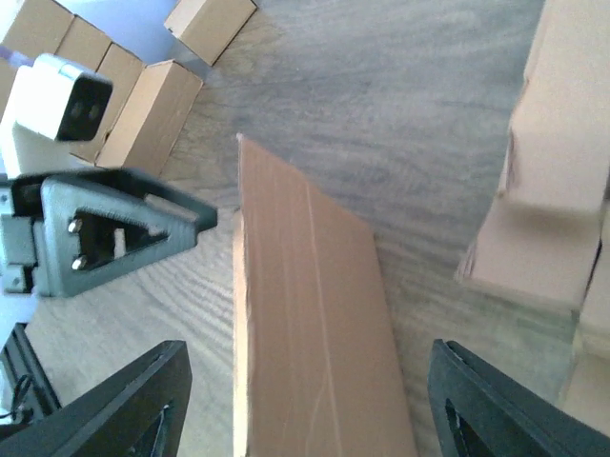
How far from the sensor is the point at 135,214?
0.675 feet

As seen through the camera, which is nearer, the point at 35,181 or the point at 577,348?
the point at 577,348

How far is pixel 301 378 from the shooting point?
15.3 centimetres

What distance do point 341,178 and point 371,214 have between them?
0.165ft

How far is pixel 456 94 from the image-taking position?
11.23 inches

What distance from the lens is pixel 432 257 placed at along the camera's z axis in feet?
0.825

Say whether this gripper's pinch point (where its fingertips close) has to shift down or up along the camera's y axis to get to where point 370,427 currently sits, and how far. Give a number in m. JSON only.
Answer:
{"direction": "down", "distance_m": 0.063}

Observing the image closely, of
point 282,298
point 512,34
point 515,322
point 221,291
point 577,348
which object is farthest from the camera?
point 221,291

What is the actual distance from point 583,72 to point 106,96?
29.6 centimetres

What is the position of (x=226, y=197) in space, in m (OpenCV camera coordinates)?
(-0.087, -0.035, 0.419)

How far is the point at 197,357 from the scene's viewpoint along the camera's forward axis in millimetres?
355

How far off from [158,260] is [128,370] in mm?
149

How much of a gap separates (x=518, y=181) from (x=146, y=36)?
2.571ft

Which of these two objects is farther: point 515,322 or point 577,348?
point 515,322

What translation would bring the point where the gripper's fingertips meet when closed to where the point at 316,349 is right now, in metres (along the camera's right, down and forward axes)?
(0.005, 0.021, 0.074)

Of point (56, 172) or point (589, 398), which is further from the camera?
point (56, 172)

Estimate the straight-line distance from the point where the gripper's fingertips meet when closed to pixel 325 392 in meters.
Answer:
0.077

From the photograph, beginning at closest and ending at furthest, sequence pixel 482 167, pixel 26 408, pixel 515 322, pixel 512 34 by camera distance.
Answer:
1. pixel 515 322
2. pixel 482 167
3. pixel 512 34
4. pixel 26 408

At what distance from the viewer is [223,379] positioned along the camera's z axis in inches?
12.82

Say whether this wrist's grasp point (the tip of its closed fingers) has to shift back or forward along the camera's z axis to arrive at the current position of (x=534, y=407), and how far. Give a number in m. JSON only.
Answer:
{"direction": "back", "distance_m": 0.035}

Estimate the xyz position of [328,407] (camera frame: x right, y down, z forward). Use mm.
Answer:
(11, 77, 159)

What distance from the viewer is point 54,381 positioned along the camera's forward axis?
20.14 inches

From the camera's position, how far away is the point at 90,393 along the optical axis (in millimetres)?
65

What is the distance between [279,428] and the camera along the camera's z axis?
134 millimetres

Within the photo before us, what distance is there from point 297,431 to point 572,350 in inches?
5.84

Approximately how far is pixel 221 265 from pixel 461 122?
0.256 m

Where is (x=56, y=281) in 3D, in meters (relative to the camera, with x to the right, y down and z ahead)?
(-0.135, 0.029, 0.201)
